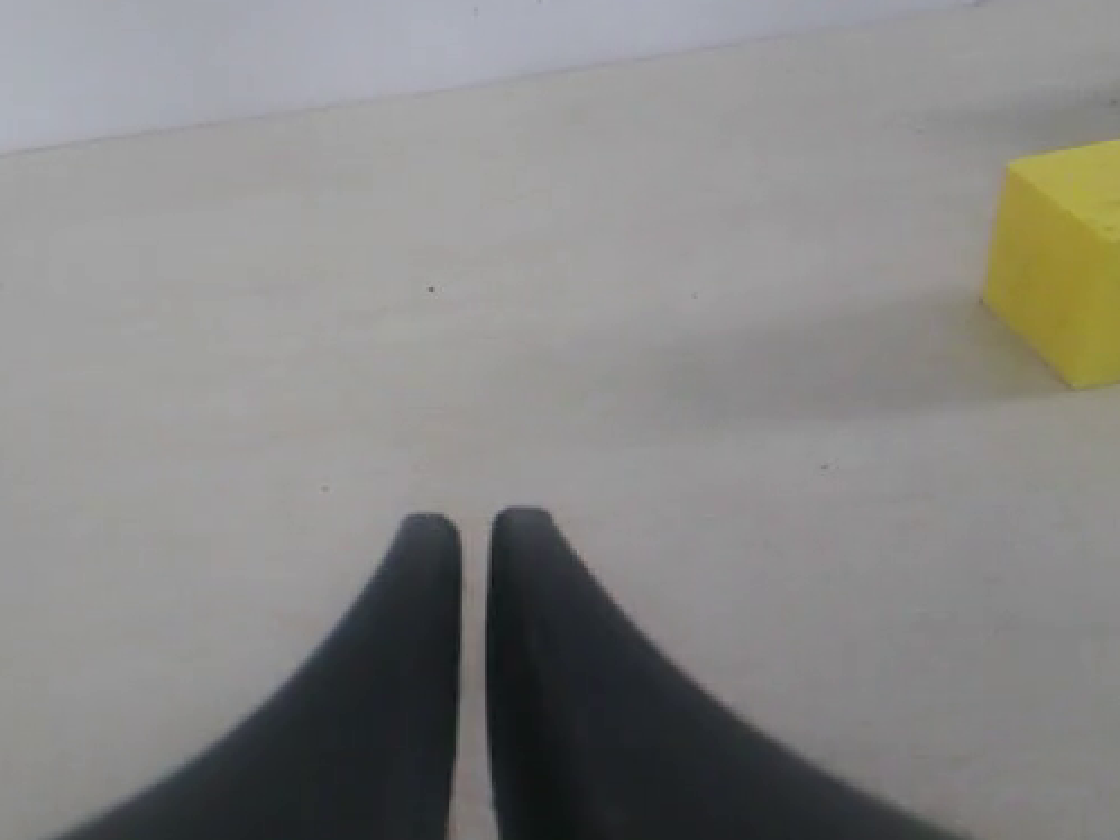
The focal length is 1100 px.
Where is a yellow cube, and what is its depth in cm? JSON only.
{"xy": [1091, 281], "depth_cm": 36.4}
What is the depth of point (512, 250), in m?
0.51
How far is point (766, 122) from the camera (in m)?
0.59
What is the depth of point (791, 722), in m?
0.29
